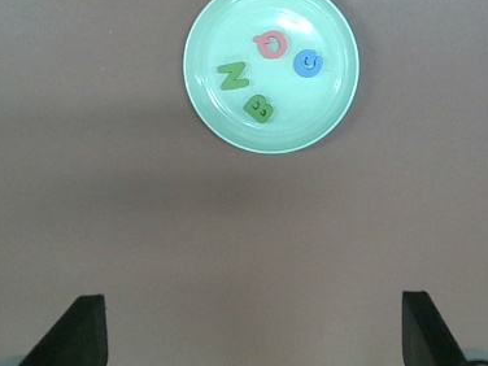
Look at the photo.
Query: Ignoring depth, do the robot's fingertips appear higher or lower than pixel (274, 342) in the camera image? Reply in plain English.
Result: The robot's fingertips are higher in the camera image.
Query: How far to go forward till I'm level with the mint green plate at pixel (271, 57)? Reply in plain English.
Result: About 17 in, forward only.
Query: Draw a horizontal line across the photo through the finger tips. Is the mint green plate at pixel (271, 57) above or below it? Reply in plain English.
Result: In the photo, the mint green plate at pixel (271, 57) is above the finger tips.
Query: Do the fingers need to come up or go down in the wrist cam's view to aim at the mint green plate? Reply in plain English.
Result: Needs to go up.
